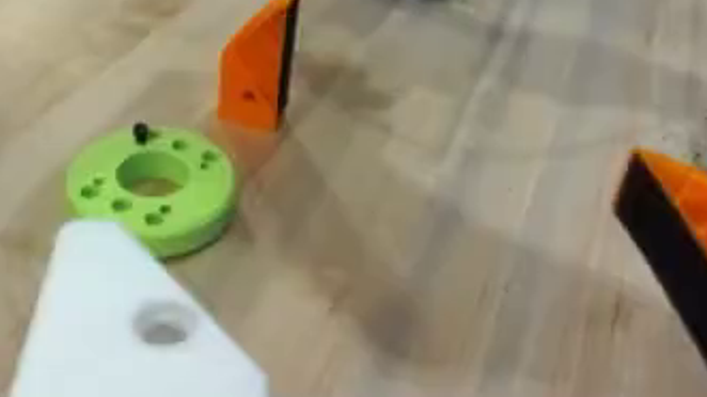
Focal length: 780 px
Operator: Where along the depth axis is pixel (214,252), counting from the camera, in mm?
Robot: 391 millimeters
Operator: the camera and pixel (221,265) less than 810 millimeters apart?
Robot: yes
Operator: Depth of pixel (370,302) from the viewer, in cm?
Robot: 38.5 centimeters
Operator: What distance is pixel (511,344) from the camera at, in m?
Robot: 0.381 meters
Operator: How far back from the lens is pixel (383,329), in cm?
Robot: 37.3 centimeters
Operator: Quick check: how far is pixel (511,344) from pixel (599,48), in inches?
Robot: 12.8 inches
